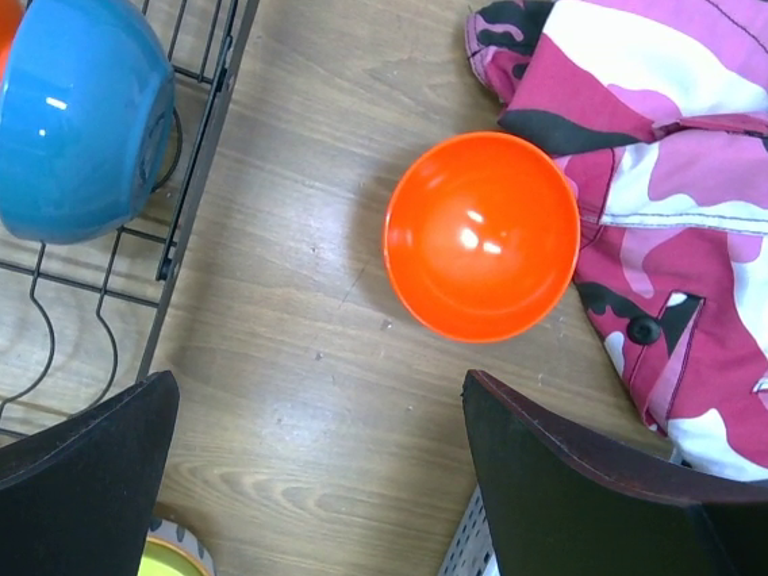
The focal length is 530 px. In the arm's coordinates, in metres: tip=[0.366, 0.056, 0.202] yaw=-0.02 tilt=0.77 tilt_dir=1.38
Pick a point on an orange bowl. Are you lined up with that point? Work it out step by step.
Orange bowl: pixel (480, 229)
Where the gripper would land if lowered straight down: (281, 312)
Error right in the image ≈ 0.115 m
Error up in the image ≈ 0.049 m
Image right, in the arm's axes = (cos(yaw), sin(yaw)) = (cos(-0.02), sin(-0.02)) = (1.000, -0.020)
Image up, in the arm's axes = (-sin(yaw), cos(yaw)) = (0.020, 1.000)
Move = error right * image right + error up * image up = 0.115 * (1.000, -0.020) + 0.049 * (0.020, 1.000) = (0.116, 0.047) m
New position = tip + move = (0.366, 0.056) + (0.116, 0.047) = (0.482, 0.103) m
Distance to move = sqrt(0.116^2 + 0.047^2) = 0.125 m
Lined up (within 0.02 m)? 0.125 >= 0.02, so no
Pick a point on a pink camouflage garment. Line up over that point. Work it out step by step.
Pink camouflage garment: pixel (630, 84)
Where the gripper would land if lowered straight down: (281, 312)
Error right in the image ≈ 0.191 m
Error up in the image ≈ 0.127 m
Image right, in the arm's axes = (cos(yaw), sin(yaw)) = (cos(-0.02), sin(-0.02)) = (1.000, -0.020)
Image up, in the arm's axes = (-sin(yaw), cos(yaw)) = (0.020, 1.000)
Move = error right * image right + error up * image up = 0.191 * (1.000, -0.020) + 0.127 * (0.020, 1.000) = (0.194, 0.123) m
New position = tip + move = (0.366, 0.056) + (0.194, 0.123) = (0.560, 0.179) m
Distance to move = sqrt(0.194^2 + 0.123^2) = 0.230 m
Lined up before moving (within 0.02 m)? 0.230 >= 0.02, so no
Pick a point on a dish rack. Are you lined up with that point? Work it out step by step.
Dish rack: pixel (25, 331)
Where the gripper would land if lowered straight down: (281, 312)
Error right in the image ≈ -0.150 m
Error up in the image ≈ -0.007 m
Image right, in the arm's axes = (cos(yaw), sin(yaw)) = (cos(-0.02), sin(-0.02)) = (1.000, -0.020)
Image up, in the arm's axes = (-sin(yaw), cos(yaw)) = (0.020, 1.000)
Move = error right * image right + error up * image up = -0.150 * (1.000, -0.020) + (-0.007) * (0.020, 1.000) = (-0.150, -0.004) m
New position = tip + move = (0.366, 0.056) + (-0.150, -0.004) = (0.216, 0.052) m
Distance to move = sqrt((-0.150)^2 + (-0.004)^2) = 0.150 m
Lined up (within 0.02 m)? 0.150 >= 0.02, so no
